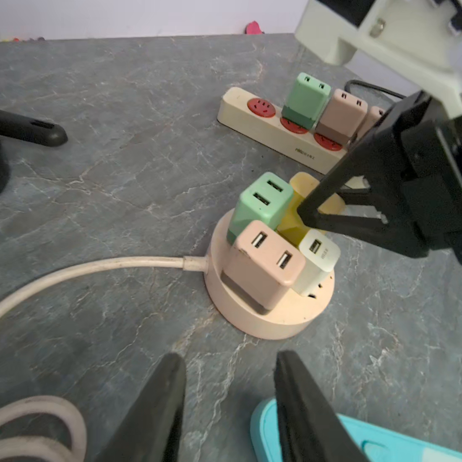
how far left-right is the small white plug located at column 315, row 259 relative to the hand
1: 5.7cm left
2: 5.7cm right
2
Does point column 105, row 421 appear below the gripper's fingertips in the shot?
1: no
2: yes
2
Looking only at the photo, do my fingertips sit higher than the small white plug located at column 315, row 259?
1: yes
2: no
2
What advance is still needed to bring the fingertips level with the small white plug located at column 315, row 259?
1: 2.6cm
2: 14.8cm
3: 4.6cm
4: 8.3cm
4
